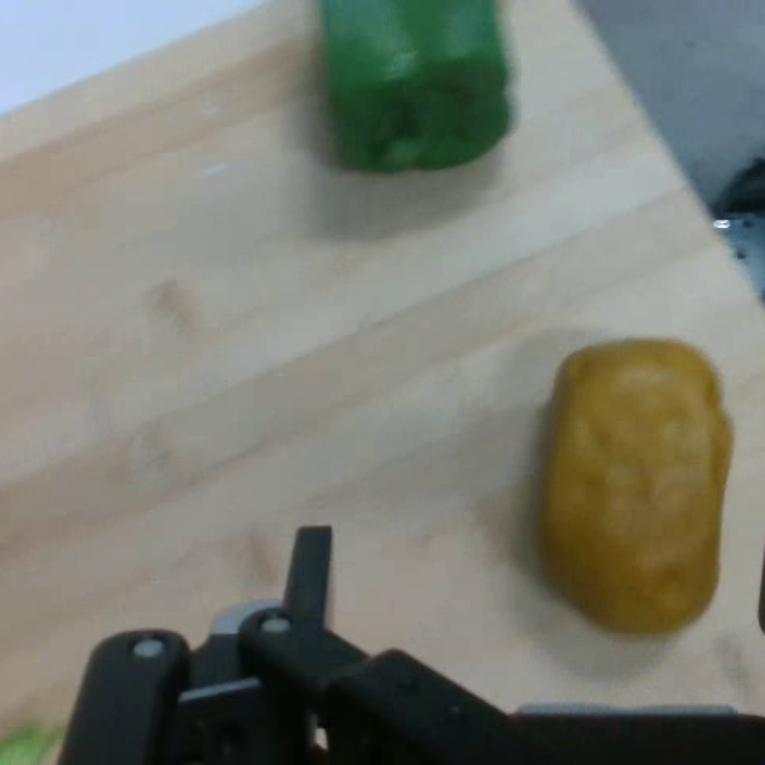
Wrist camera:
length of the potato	9.0 centimetres
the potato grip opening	5.3 centimetres
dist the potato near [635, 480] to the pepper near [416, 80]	14.0 centimetres
